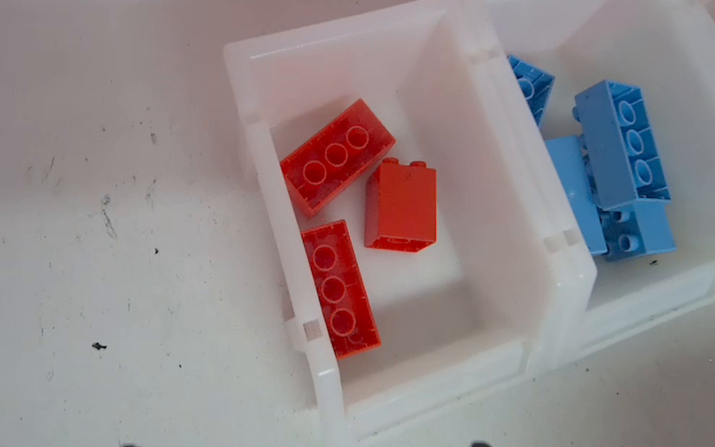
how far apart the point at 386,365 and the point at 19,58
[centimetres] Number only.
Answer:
27.3
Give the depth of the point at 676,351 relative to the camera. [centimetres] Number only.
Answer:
32.2
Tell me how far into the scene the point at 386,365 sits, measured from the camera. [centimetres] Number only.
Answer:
27.7
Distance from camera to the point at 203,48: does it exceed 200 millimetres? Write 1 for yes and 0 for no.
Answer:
1
